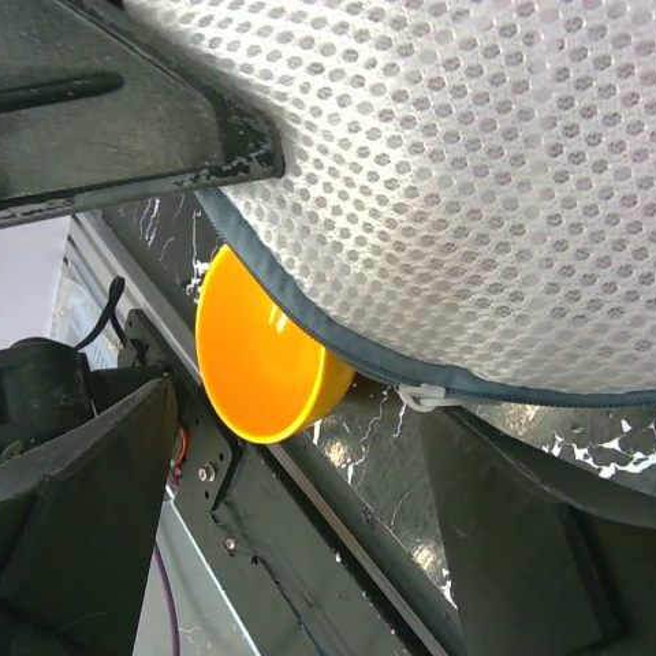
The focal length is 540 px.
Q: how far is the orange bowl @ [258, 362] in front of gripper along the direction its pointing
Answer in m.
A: 0.112 meters
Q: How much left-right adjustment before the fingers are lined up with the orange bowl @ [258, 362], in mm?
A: left: 21 millimeters
